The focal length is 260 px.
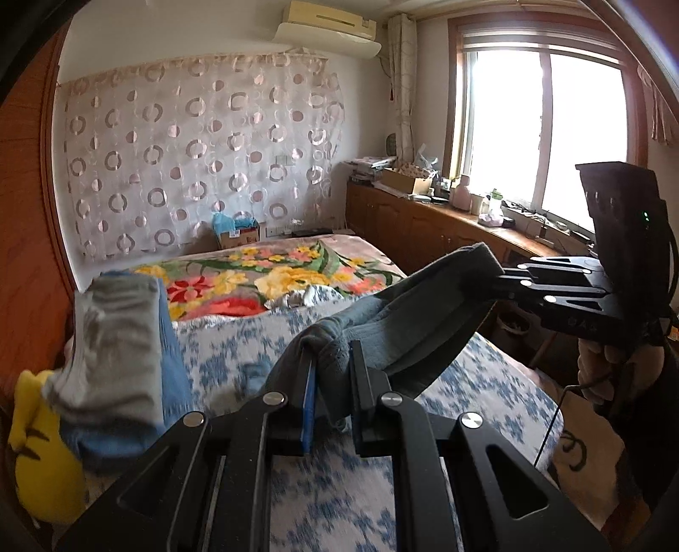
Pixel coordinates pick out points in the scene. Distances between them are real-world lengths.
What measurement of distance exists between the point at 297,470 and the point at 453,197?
75.65 inches

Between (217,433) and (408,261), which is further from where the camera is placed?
(408,261)

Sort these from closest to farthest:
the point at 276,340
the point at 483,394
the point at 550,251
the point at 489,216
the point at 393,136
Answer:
the point at 483,394, the point at 276,340, the point at 550,251, the point at 489,216, the point at 393,136

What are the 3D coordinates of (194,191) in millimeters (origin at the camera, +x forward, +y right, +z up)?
(1721, -1052, 729)

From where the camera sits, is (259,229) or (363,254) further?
(259,229)

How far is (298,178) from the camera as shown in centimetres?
206.5

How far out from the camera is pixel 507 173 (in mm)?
1479

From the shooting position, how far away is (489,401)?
12.41 inches

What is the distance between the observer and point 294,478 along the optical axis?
9.10 inches

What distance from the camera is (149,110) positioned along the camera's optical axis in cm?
120.0

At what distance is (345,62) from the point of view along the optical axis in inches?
66.32

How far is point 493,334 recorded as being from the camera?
1362 millimetres

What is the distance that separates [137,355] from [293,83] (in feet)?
7.23

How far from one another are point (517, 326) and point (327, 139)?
2.04 m

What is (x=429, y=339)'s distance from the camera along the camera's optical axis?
150mm

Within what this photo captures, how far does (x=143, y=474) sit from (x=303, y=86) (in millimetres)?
2337

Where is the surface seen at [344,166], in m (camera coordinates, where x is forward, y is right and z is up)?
(2.221, 0.114, 1.100)
